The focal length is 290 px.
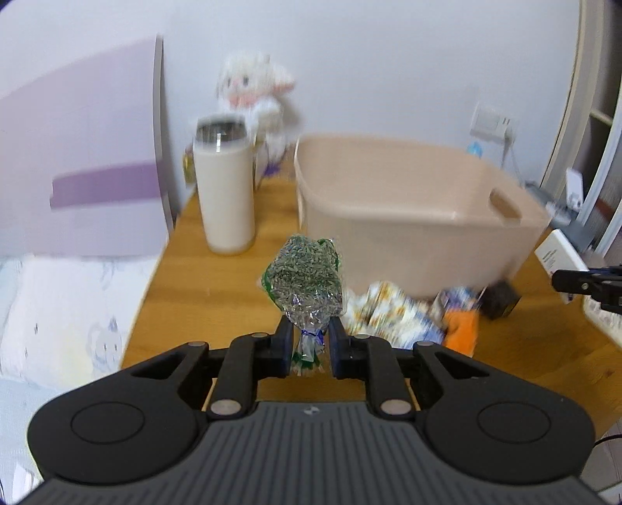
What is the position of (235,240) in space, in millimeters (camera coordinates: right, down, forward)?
(-92, -16, 341)

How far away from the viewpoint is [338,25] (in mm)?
484

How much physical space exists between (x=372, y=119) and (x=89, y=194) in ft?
2.386

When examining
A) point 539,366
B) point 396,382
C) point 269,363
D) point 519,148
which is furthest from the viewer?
point 519,148

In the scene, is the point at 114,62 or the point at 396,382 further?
the point at 114,62

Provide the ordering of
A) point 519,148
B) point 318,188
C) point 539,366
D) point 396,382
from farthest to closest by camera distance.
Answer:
point 519,148
point 318,188
point 539,366
point 396,382

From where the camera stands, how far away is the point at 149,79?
45.9 cm

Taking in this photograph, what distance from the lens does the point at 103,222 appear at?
597 mm

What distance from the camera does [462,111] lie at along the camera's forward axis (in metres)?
0.625

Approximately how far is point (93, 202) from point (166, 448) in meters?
0.756

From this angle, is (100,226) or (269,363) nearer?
(269,363)

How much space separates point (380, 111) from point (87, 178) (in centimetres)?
73.4

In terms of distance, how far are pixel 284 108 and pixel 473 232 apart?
0.531 m

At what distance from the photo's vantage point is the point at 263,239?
37.4 cm

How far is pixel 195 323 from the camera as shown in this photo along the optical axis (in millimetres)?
265

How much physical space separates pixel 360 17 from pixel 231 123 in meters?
0.469

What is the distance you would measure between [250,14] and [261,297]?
1.904ft

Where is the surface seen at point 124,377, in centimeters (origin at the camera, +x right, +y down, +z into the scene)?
(-5.2, 3.4, 6.3)

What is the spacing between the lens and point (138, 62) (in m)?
0.437

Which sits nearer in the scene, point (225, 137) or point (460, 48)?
point (225, 137)

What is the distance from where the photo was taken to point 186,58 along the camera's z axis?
495 millimetres

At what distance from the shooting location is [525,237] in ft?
0.828

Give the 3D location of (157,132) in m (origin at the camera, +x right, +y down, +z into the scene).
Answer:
(-0.341, -0.269, 0.535)
